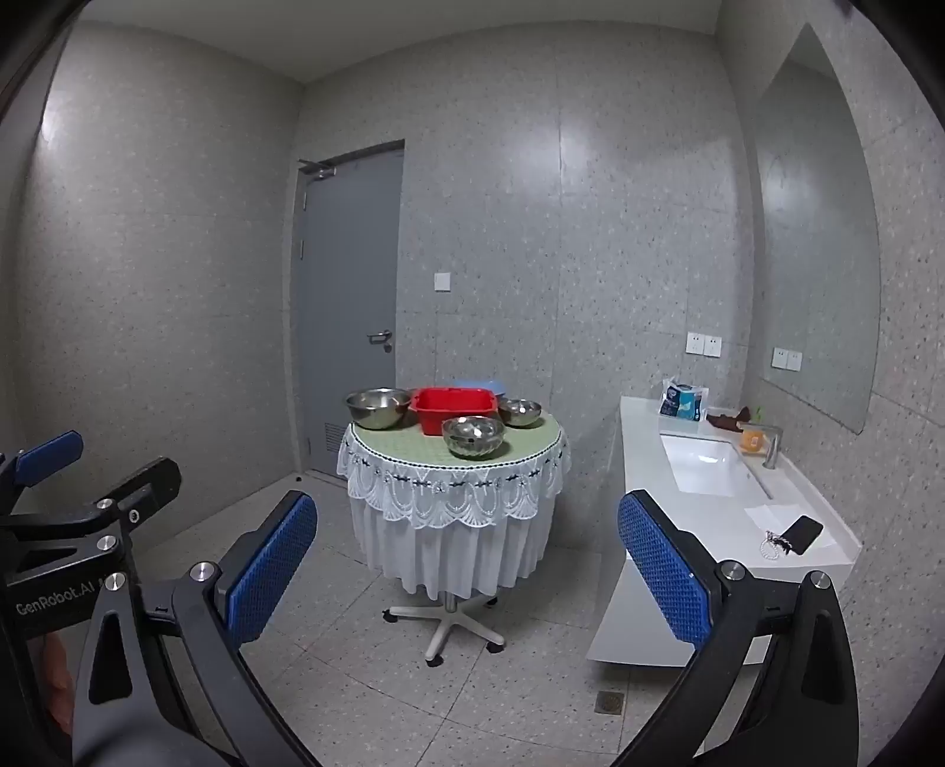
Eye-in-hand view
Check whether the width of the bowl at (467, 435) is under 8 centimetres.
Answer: No.
